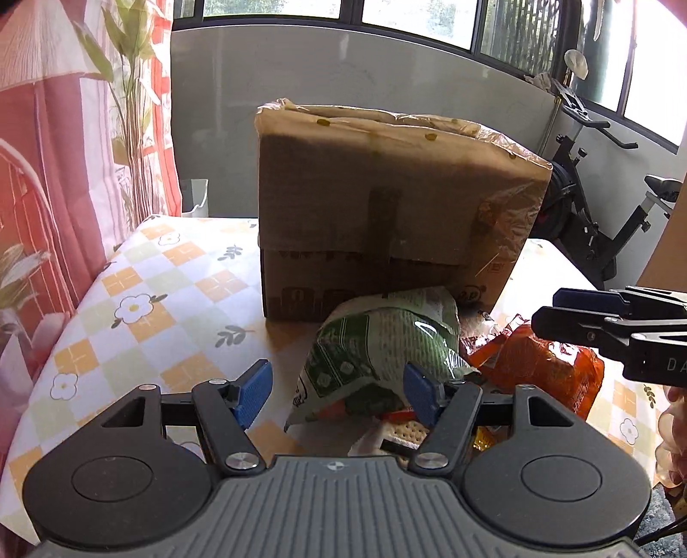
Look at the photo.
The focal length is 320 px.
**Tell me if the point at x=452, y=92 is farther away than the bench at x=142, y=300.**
Yep.

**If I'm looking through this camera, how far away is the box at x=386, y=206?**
28.5 cm.

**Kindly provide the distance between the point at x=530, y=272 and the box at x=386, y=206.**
41.1 cm.

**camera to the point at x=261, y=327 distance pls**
36.3 cm.

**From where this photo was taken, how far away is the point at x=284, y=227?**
29.5 cm.

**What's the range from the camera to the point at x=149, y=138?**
56.1 cm.

